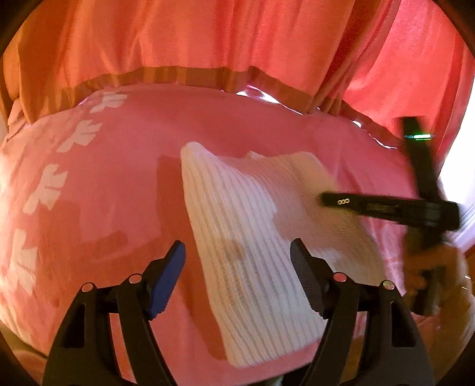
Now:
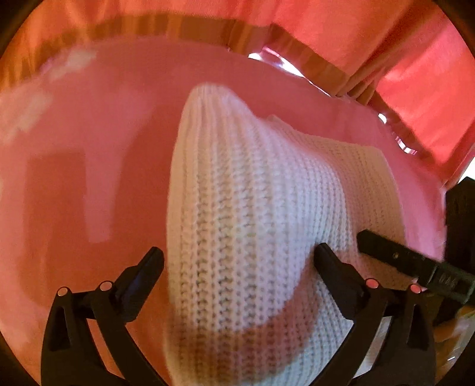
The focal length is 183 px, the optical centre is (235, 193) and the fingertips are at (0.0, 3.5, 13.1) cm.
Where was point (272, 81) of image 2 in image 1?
[255, 113]
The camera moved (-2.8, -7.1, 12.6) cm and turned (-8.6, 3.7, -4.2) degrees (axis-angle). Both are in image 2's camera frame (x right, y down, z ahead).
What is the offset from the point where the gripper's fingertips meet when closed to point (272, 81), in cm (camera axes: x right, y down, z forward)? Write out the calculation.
Match in image 1: (255, 113)
Lens distortion: too large to triangulate
Estimated depth ~ 26.4 cm
Right of the camera ~ 6.2 cm
Down from the camera ~ -18.9 cm
Offset = (right, down, depth) - fingertips = (6.2, -18.9, 26.4) - (0.0, 3.5, 13.1) = (6.2, -22.4, 13.3) cm
Between the fingers? no
